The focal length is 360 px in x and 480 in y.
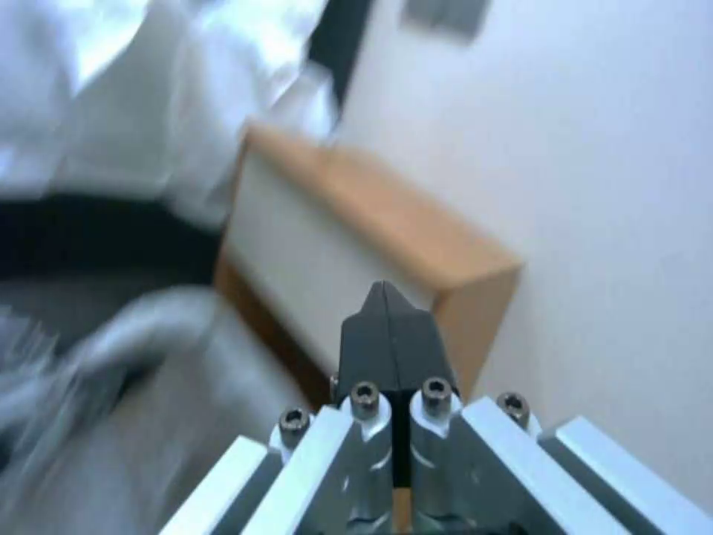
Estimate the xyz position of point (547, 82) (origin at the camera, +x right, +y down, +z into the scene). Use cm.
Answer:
(31.8, -23.2, 59.6)

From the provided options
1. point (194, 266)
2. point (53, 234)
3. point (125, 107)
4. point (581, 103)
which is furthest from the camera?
point (194, 266)

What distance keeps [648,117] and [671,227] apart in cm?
12.3

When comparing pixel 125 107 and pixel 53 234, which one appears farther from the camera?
pixel 53 234

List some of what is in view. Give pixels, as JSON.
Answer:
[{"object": "table", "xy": [387, 224]}]

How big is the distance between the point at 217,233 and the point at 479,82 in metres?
0.526

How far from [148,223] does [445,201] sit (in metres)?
0.532

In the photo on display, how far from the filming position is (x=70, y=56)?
33.9 centimetres

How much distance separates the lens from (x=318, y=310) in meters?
0.487

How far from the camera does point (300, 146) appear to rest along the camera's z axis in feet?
2.049

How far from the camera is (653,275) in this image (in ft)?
1.721

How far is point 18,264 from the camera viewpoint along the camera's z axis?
476 mm

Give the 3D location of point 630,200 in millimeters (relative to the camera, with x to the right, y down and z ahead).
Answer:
(412, -77, 537)

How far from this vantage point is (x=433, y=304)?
38.0 centimetres

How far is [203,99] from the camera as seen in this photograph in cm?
57.0

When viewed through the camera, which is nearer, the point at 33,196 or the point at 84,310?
the point at 33,196

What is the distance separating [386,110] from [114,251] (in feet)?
1.807

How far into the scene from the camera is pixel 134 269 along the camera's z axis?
59.3cm
